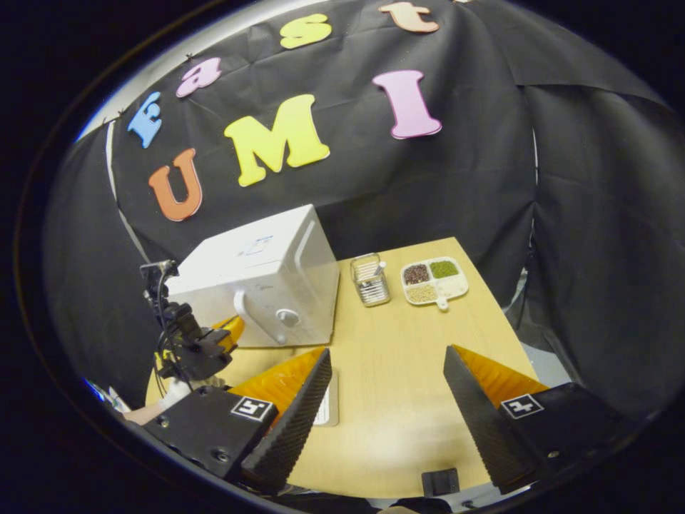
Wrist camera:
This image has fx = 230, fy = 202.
Compared with the wooden counter located at (397, 371), is the spot at (329, 140) closer to the camera? Answer yes or no. Answer: No.
distance from camera to the spot at (347, 103) (mm)? Roughly is fine. Answer: 597 millimeters.
I want to know how far the spot at (531, 339) is from the camera. (Unit: mm) Roughly is fine. Answer: 872 millimeters.
In this image, which is closer: the spot at (398, 418) or the spot at (245, 350)? Answer: The spot at (398, 418).
Say whether the spot at (519, 358) is located less than 200 millimeters from the camera that shot this. Answer yes or no. Answer: No.
Work out how far the spot at (270, 390) is from the camera's viewpoint. (Unit: mm) Roughly is fine. Answer: 90 millimeters.
